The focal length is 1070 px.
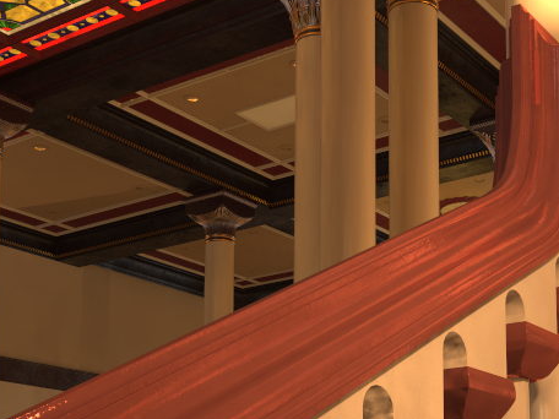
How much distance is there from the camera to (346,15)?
7099mm

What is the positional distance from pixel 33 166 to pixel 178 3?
4.49m

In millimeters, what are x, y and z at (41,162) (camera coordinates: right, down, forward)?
(-2803, -503, 13324)

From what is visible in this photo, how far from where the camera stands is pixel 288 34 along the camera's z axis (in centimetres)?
959

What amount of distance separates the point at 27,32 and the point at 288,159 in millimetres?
3777

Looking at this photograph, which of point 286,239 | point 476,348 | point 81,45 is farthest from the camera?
point 286,239

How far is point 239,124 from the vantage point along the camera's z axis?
39.8 feet

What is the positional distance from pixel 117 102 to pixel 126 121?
1.14 feet

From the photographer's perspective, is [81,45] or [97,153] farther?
[97,153]

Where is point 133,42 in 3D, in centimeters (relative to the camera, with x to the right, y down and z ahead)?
(-130, -144, 1019)

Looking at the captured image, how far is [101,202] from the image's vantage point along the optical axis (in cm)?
1465

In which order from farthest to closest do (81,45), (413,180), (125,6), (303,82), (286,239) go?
(286,239)
(81,45)
(125,6)
(303,82)
(413,180)

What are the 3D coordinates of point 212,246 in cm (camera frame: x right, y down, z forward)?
(-80, 47, 1320)

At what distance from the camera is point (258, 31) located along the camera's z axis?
9.54 metres

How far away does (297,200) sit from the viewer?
8.04 m

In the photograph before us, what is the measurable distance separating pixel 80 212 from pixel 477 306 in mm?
14321

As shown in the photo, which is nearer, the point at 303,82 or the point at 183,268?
the point at 303,82

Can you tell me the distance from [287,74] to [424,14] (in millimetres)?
3271

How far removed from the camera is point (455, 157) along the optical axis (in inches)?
484

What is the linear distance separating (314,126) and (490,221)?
7007 millimetres

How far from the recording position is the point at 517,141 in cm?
126

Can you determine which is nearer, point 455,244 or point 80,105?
point 455,244

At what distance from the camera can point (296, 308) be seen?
84cm
